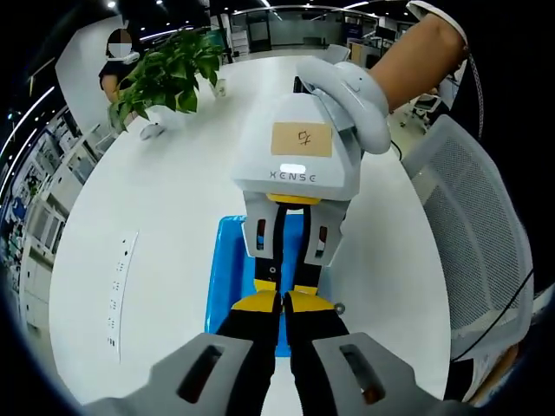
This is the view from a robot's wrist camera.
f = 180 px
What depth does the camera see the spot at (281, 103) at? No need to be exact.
0.07 metres
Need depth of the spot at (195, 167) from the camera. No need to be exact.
0.38 metres
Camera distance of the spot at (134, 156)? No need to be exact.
0.47 metres
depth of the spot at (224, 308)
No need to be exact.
0.20 metres
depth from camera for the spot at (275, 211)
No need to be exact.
0.14 metres
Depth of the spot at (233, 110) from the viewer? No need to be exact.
0.53 metres
